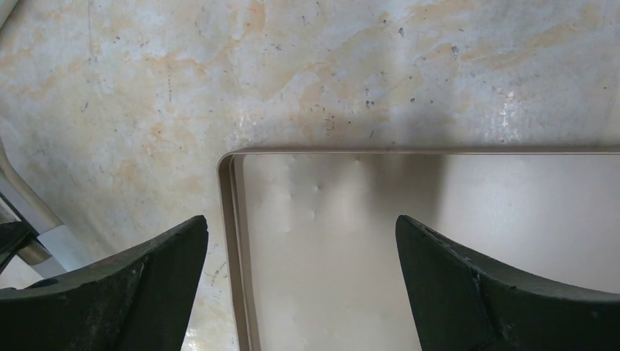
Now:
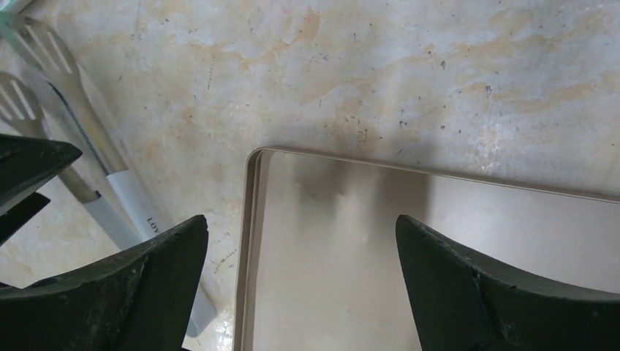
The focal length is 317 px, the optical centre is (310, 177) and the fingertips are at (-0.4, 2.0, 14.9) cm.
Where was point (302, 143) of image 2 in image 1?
[271, 141]
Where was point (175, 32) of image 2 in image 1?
[128, 48]
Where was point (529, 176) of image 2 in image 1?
[515, 139]
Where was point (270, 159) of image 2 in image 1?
[242, 163]
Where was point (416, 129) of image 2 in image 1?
[384, 106]
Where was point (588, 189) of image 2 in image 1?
[583, 142]
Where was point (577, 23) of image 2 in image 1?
out of view
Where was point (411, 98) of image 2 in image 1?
[373, 74]
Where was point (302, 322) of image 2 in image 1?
[304, 324]
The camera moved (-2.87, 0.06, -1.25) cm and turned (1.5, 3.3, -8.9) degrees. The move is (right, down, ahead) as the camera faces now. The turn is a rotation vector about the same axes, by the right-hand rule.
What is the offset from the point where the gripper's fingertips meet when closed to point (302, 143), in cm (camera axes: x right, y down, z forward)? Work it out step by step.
Same point in image 1: (271, 141)
Lens distortion: small
Corrected for the turn = (271, 141) rotated by (-1.5, -3.3, 8.9) degrees = (258, 142)
Shift in x = 258 - 302 = -44 px
Pixels from centre = 258 - 310 = -52 px
Depth = (focal length * move right - pixels from centre * move ahead) / shift = (317 * (-2.87) - (-52) * (-1.25)) / (-44) = (-909.79 - 65) / (-44) = -974.79 / (-44) = 22.2 cm
Right of the camera = (x - centre x) * depth / focal length = (302 - 310) * 22.2 / 317 = -0.6 cm
Down from the camera = (y - centre y) * depth / focal length = (143 - 177) * 22.2 / 317 = -2.4 cm
From the fingertips = (right, down, depth) - fingertips = (-0.6, -2.4, 22.2) - (-0.4, 2.0, 14.9) = (-0.2, -4.4, 7.3) cm
Is that point where the fingertips would close? no
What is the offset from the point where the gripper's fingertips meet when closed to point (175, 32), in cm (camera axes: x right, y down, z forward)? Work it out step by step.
Same point in image 1: (128, 48)
Lens distortion: small
Corrected for the turn = (128, 48) rotated by (-1.5, -3.3, 8.9) degrees = (128, 25)
Shift in x = 128 - 175 = -47 px
Pixels from centre = 128 - 310 = -182 px
Depth = (focal length * move right - pixels from centre * move ahead) / shift = (317 * (-2.87) - (-182) * (-1.25)) / (-47) = (-909.79 - 227.5) / (-47) = -1137.29 / (-47) = 24.2 cm
Right of the camera = (x - centre x) * depth / focal length = (175 - 310) * 24.2 / 317 = -10.3 cm
Down from the camera = (y - centre y) * depth / focal length = (32 - 177) * 24.2 / 317 = -11.1 cm
From the fingertips = (right, down, depth) - fingertips = (-10.3, -11.1, 24.2) - (-0.4, 2.0, 14.9) = (-9.9, -13.1, 9.3) cm
Is that point where the fingertips would close? no
